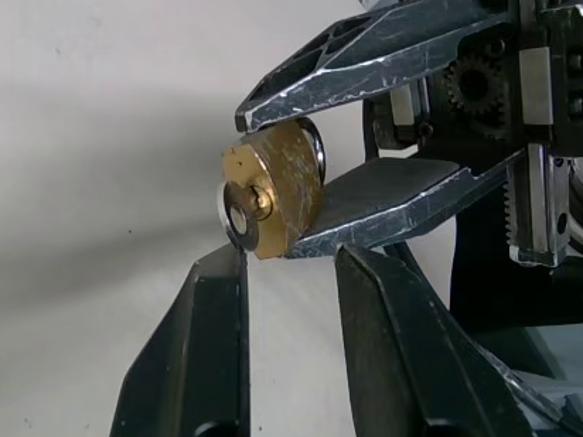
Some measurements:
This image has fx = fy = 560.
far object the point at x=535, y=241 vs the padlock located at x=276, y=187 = The point at x=535, y=241
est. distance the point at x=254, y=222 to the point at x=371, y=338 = 4 cm
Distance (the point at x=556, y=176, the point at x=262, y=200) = 8 cm
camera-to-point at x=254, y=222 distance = 11 cm
